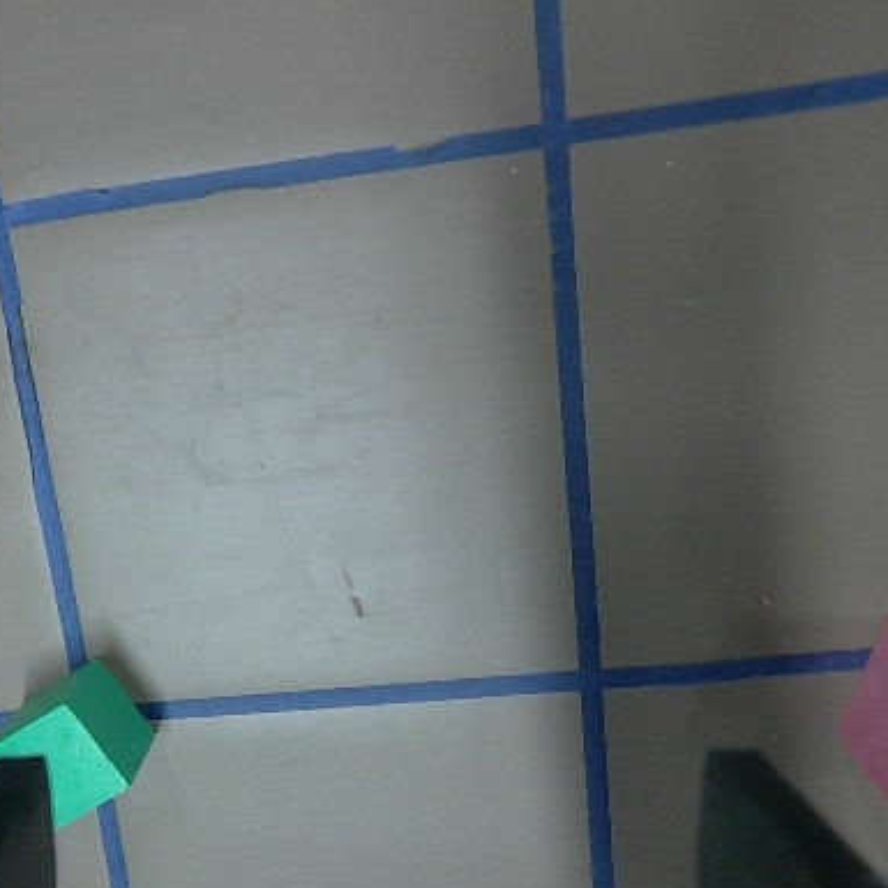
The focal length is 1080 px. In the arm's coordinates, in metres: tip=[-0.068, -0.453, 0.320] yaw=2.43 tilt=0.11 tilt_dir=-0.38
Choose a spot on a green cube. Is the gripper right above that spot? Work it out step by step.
Green cube: at (81, 725)
Where the gripper would land: (418, 420)
Offset right in the image ≈ -0.143 m
Offset up in the image ≈ -0.126 m
Image right, in the arm's axes = (cos(yaw), sin(yaw)) = (cos(2.43), sin(2.43)) = (-0.757, 0.653)
Image up, in the arm's axes = (-sin(yaw), cos(yaw)) = (-0.653, -0.757)
Move = offset right × image right + offset up × image up = -0.143 × (-0.757, 0.653) + (-0.126) × (-0.653, -0.757) = (0.191, 0.002) m
Target = tip + move = (-0.068, -0.453) + (0.191, 0.002) = (0.123, -0.451) m
Distance to move = √(0.191² + 0.002²) = 0.191 m
Lined up (within 0.02 m)? 0.191 ≥ 0.02, so no
